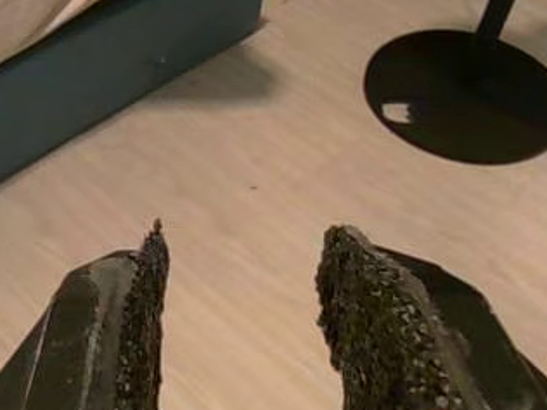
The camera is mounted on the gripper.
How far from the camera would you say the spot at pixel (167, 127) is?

108.9 cm

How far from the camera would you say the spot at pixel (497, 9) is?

111.6 cm

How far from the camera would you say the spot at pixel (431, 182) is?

106.2 cm

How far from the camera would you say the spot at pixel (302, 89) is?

118.3 cm

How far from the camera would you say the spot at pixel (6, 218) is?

93.4 cm

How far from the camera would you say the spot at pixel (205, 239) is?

94.9 cm

